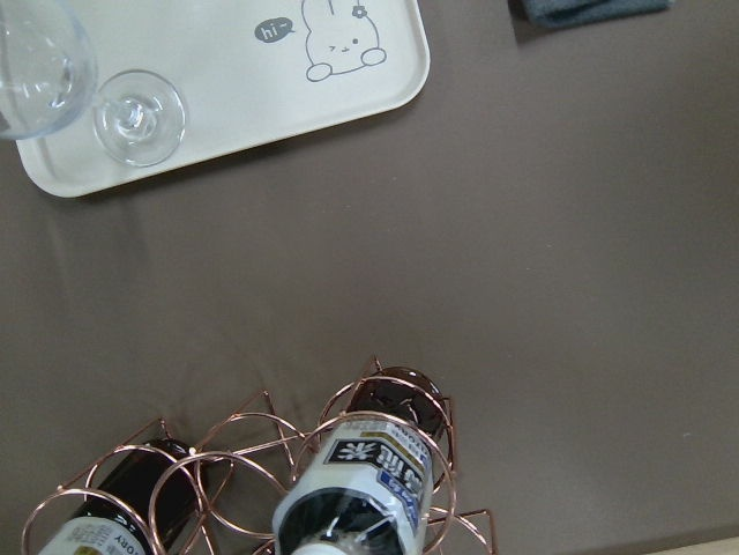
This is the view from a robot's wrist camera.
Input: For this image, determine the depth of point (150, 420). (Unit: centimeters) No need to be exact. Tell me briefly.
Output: Relative to the camera, point (150, 420) sits at a depth of 41cm.
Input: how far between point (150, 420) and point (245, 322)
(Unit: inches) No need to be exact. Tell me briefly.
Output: In the real scene, point (150, 420) and point (245, 322) are separated by 4in, point to point.
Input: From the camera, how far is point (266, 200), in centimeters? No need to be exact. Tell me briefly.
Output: From the lens, point (266, 200) is about 40cm away.
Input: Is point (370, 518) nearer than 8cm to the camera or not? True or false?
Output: False.
